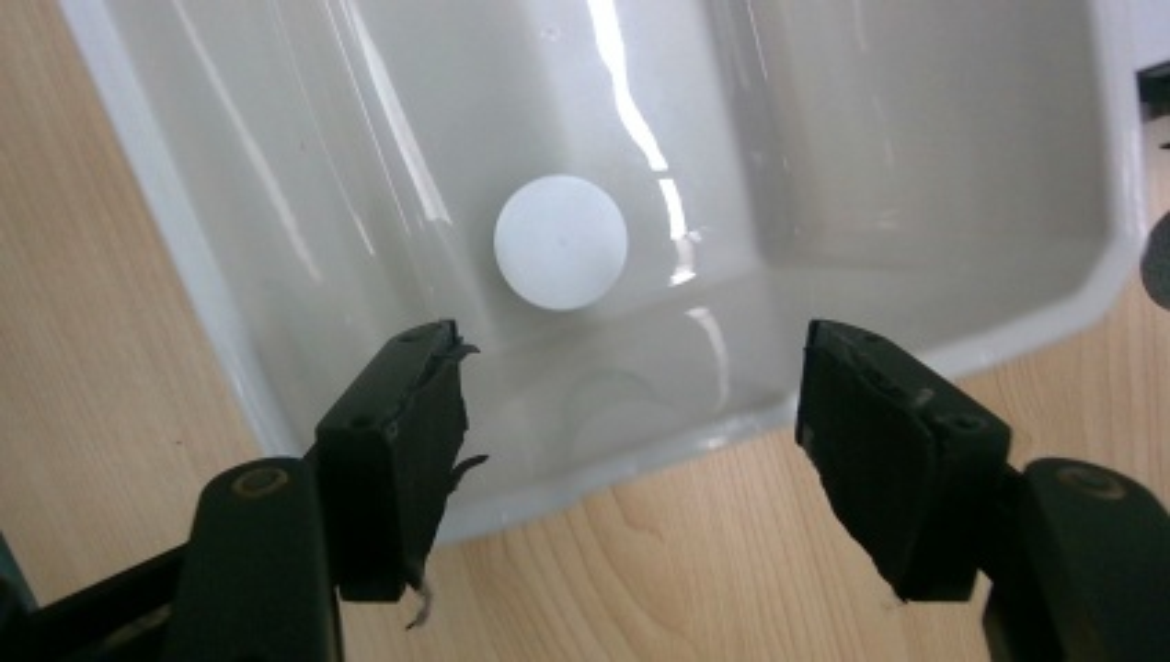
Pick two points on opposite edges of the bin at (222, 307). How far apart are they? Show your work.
Actual size: about 18.5 cm
Opposite edges: (177, 271), (1129, 271)
Size in the image = 1129 - 177 = 952 px
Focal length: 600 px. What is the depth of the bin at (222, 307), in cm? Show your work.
Depth = focal length * actual size / size in the image = 600 * 18.5 / 952 = 11.7 cm
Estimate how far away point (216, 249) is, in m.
0.108
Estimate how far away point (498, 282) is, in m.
0.233
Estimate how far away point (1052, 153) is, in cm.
13.7
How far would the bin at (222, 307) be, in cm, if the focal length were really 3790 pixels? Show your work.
Depth = focal length * actual size / size in the image = 3790 * 18.5 / 952 = 73.7 cm
